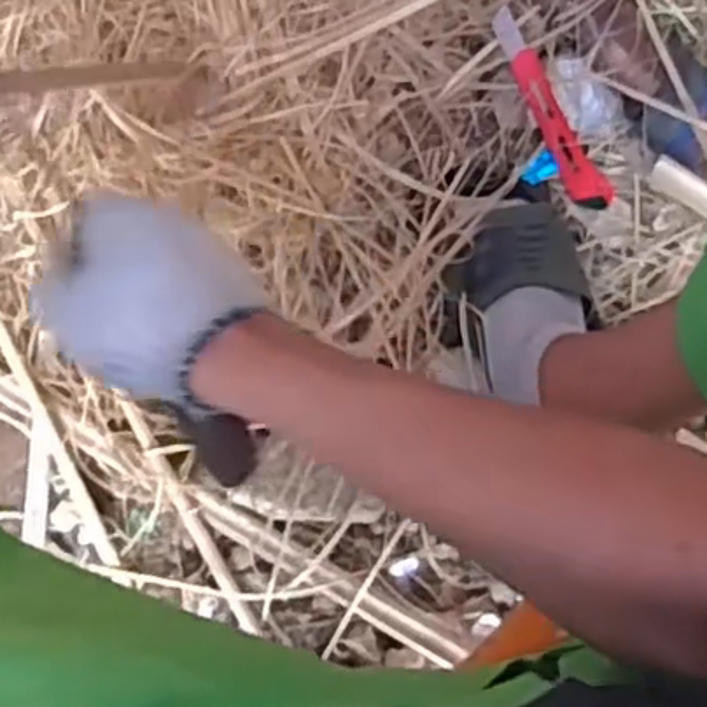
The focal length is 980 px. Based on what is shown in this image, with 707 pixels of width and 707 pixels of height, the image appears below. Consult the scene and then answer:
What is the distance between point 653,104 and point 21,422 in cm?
55.5

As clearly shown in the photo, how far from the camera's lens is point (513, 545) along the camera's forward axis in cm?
41.4

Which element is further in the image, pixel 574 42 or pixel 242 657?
pixel 574 42

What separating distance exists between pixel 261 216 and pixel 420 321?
0.478 ft

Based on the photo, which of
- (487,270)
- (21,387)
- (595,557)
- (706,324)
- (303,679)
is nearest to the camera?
(595,557)

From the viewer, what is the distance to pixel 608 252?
2.536 ft

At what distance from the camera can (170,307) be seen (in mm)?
470

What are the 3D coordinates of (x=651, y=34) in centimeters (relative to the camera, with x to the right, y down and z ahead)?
(23.3, -24.8, 72.8)

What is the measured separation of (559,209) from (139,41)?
36.6 cm

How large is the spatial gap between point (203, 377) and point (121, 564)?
408 mm

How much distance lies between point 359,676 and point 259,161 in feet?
1.30

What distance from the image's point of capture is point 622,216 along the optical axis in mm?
777

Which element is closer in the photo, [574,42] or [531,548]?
[531,548]

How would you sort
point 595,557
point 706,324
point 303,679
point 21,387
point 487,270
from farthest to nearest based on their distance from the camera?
point 21,387 > point 487,270 > point 706,324 > point 303,679 > point 595,557

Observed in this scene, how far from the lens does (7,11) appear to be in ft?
2.54

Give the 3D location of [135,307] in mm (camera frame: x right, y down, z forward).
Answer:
(-101, -23, 472)

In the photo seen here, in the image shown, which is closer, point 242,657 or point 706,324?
point 242,657

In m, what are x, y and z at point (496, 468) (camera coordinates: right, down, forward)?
(0.060, 0.046, 0.419)

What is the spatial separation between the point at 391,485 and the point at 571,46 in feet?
1.53

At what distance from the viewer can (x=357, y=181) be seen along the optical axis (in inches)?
29.64

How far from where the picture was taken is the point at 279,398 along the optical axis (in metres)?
0.45

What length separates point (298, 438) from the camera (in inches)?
17.90

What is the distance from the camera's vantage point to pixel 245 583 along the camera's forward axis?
2.632 ft
